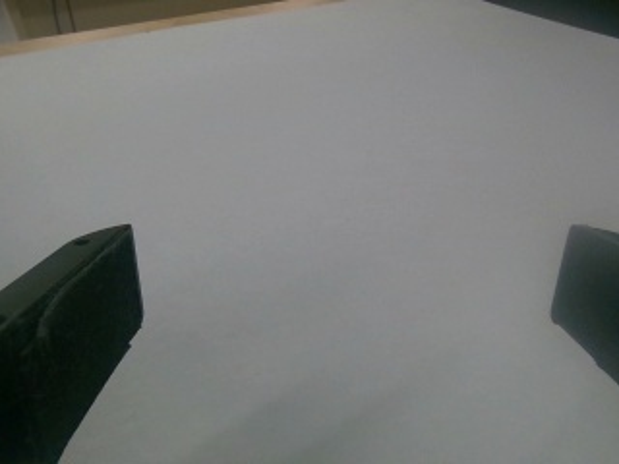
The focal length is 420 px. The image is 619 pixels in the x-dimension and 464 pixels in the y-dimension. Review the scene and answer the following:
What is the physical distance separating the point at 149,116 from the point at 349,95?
5.26 inches

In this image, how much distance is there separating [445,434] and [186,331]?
9.0cm

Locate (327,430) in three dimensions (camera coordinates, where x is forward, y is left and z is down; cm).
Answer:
(12.4, -0.5, 5.9)

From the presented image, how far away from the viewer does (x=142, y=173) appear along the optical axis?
217 mm

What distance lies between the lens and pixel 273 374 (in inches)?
5.36

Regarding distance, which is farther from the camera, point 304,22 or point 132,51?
point 304,22

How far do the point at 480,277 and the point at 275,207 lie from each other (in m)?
0.095

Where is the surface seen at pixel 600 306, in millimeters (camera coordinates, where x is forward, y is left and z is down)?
(82, -57, 14)

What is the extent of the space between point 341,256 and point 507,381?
0.250 ft

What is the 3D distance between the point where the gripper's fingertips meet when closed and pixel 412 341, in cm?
5.4

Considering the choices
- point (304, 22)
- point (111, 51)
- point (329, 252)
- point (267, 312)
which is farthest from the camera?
point (304, 22)

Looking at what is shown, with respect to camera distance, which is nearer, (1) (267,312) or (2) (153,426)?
(2) (153,426)

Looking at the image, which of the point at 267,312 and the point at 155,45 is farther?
the point at 155,45

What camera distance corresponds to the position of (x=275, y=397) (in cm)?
13.0

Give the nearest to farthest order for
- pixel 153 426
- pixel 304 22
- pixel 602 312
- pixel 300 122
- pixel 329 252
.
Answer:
pixel 602 312, pixel 153 426, pixel 329 252, pixel 300 122, pixel 304 22

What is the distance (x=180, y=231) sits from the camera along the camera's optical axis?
0.606 ft

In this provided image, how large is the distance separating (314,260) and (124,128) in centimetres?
15.3

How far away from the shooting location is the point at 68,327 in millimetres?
65

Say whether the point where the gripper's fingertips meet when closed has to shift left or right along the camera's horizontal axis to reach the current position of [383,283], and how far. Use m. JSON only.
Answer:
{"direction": "right", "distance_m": 0.022}

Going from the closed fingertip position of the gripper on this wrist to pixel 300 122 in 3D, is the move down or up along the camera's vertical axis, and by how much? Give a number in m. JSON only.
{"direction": "up", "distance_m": 0.076}

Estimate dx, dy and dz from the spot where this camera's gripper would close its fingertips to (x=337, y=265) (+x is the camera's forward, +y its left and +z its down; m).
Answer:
(0.061, -0.004, 0.006)

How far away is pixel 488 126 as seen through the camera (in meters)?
0.266

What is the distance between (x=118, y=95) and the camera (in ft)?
0.927

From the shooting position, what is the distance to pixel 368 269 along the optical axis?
0.173 meters

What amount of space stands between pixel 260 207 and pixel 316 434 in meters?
0.108

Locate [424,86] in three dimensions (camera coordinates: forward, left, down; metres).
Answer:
(0.308, -0.084, -0.107)

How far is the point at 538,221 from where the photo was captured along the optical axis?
0.200 m
